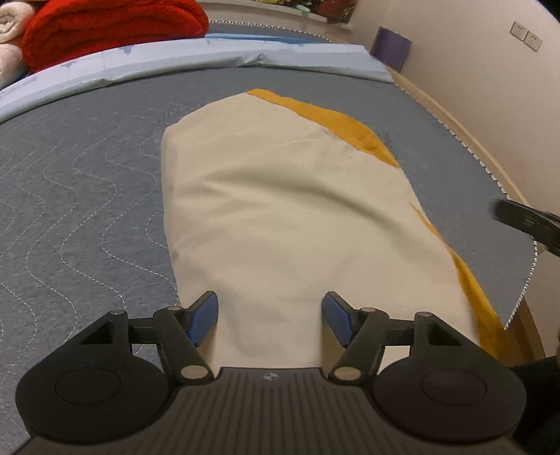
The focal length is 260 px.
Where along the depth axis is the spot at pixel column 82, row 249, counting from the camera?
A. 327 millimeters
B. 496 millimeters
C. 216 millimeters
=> C
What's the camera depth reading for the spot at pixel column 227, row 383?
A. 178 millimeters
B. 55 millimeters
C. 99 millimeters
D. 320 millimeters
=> B
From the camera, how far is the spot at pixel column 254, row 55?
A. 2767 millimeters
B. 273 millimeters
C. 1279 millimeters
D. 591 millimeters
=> D
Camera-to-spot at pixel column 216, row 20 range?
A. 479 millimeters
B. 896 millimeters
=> B
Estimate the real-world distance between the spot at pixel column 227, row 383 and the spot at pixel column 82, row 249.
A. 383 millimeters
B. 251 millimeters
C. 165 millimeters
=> B
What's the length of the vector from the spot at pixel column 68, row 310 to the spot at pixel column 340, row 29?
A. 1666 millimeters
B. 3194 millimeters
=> A
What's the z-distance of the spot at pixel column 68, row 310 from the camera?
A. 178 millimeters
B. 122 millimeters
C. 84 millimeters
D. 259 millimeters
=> A
